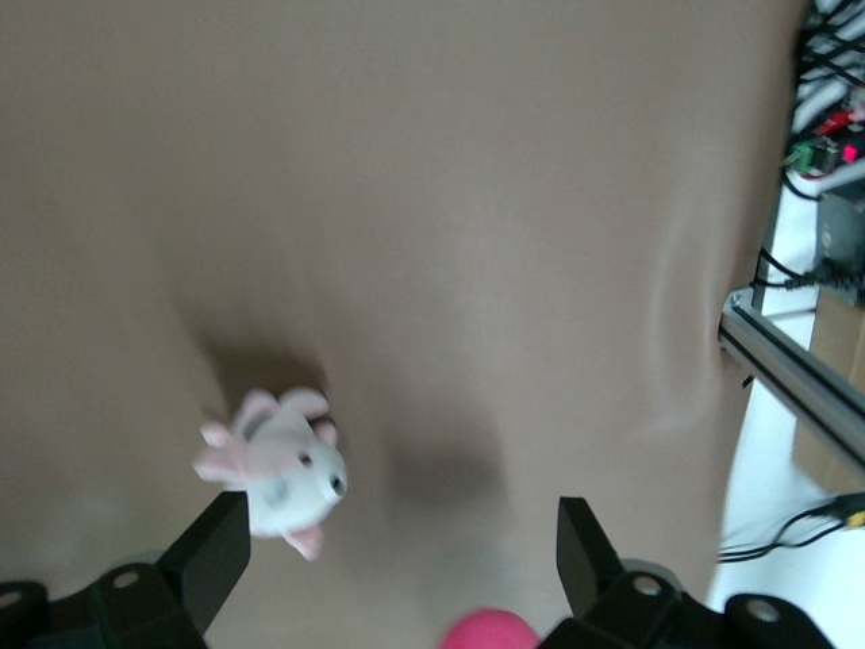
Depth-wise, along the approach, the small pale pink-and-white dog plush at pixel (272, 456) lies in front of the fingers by 13.3 inches.
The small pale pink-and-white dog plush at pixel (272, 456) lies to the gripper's left.
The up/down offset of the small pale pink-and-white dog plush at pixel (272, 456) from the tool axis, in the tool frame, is 3.6 inches down.
